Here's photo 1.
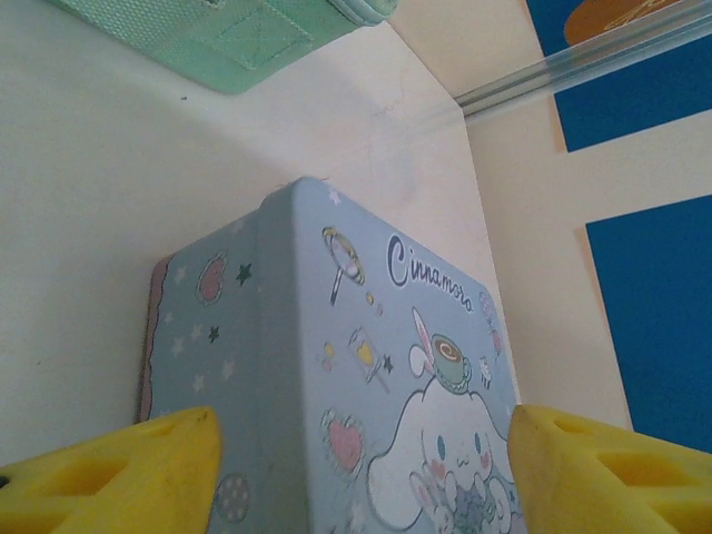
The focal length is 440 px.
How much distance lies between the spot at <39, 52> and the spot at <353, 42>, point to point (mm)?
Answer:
279 millimetres
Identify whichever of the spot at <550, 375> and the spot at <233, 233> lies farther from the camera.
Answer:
The spot at <550, 375>
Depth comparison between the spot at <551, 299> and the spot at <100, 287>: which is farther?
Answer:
The spot at <551, 299>
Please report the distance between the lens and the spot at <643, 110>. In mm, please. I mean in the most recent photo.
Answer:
608 millimetres
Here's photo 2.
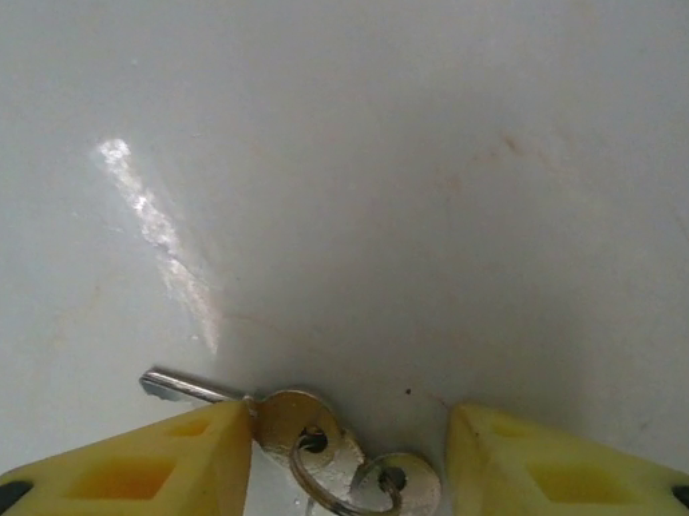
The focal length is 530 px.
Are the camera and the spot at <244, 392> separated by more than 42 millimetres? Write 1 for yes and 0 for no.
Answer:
1
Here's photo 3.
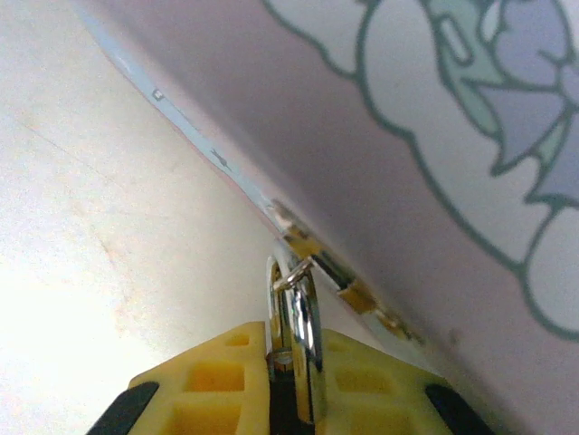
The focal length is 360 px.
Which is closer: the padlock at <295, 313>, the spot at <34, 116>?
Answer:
The padlock at <295, 313>
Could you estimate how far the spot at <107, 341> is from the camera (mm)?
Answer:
111 millimetres
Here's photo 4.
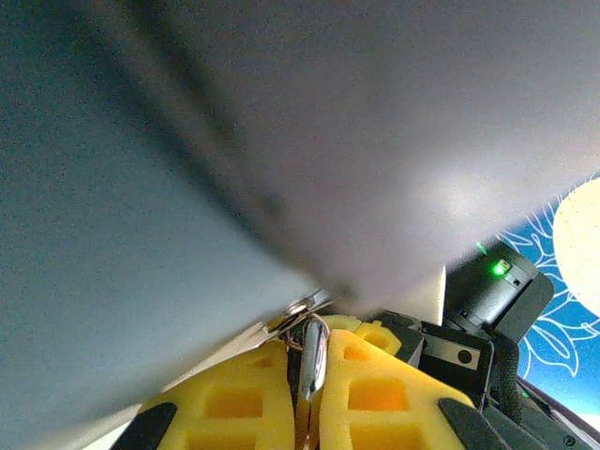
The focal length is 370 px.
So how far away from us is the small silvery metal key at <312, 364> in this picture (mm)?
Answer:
72 millimetres
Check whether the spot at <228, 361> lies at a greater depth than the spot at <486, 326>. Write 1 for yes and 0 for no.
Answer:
0
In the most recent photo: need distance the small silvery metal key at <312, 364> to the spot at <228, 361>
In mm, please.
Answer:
20 millimetres
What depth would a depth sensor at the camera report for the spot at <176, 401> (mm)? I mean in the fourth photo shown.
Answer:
64 millimetres
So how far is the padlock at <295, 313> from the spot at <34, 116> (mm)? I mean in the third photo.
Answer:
101 millimetres
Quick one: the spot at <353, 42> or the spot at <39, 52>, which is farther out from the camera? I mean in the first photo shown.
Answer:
The spot at <353, 42>
